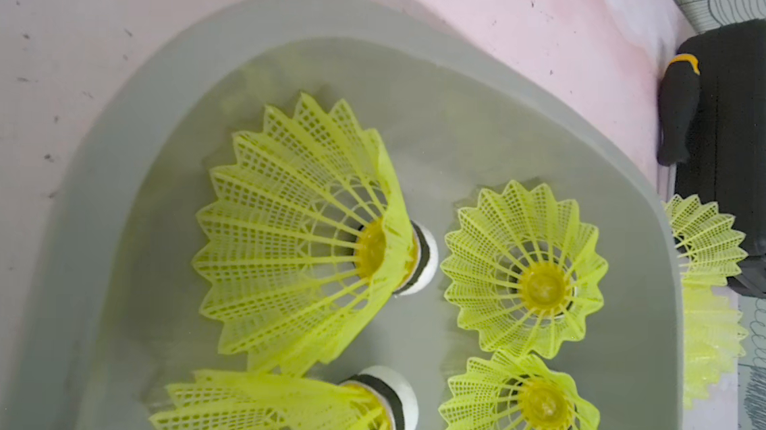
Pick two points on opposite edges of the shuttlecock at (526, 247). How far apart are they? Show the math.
Actual size ≈ 6.2 cm
Endpoints: (515, 353), (533, 189)
Size in pixels = sqrt((533 - 515)^2 + (353 - 189)^2) = 165 px
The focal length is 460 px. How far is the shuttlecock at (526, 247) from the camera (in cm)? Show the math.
Distance = focal length * actual size / size in pixels = 460 * 6.2 / 165 = 17.3 cm
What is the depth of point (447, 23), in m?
0.208
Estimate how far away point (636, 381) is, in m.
0.213
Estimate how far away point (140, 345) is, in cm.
11.9
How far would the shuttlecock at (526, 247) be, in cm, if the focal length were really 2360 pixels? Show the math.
Distance = focal length * actual size / size in pixels = 2360 * 6.2 / 165 = 88.7 cm
